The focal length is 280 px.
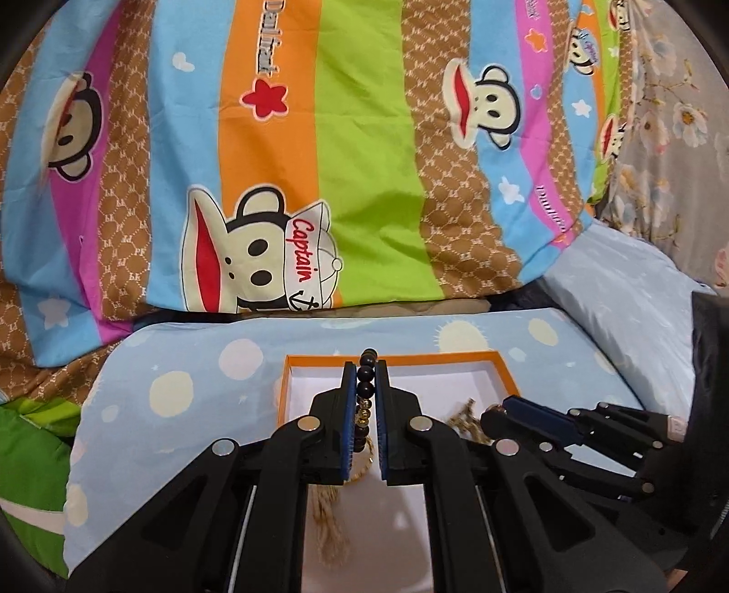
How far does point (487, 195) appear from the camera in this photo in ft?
1.379

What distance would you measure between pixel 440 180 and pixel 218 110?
0.328m

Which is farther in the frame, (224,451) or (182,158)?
(182,158)

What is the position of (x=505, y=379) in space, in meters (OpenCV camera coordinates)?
(0.136, 0.081, 0.239)

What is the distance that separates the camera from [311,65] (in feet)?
0.981

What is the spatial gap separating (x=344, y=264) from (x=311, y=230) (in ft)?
0.212

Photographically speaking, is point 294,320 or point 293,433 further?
point 294,320

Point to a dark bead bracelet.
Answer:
(367, 388)

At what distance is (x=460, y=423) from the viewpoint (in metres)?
0.213

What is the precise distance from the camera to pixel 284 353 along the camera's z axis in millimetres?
266

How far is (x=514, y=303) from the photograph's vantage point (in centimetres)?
44.3

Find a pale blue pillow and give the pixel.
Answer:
[629, 292]

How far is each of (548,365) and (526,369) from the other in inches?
1.51

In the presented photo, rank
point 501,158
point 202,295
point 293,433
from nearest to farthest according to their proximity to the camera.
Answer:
point 293,433
point 202,295
point 501,158

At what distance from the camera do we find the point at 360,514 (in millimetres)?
156

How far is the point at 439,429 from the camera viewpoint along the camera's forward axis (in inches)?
2.90

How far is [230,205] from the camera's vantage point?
0.290 meters

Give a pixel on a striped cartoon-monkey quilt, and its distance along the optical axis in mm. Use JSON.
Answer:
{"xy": [319, 160], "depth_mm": 335}

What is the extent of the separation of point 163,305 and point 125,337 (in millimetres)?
105

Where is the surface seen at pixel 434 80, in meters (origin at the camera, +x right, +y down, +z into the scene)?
(0.119, -0.367, 0.362)
